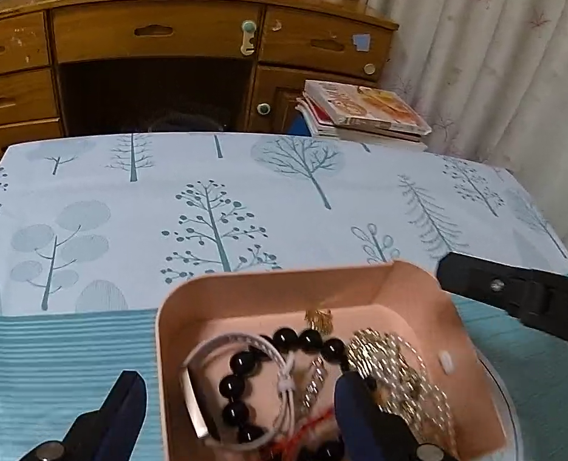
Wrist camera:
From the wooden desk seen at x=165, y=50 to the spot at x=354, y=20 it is 0.460 m.
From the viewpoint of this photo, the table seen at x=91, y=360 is 0.189 m away.
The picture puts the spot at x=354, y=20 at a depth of 0.816 m.
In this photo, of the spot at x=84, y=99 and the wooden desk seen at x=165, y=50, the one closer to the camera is the wooden desk seen at x=165, y=50.
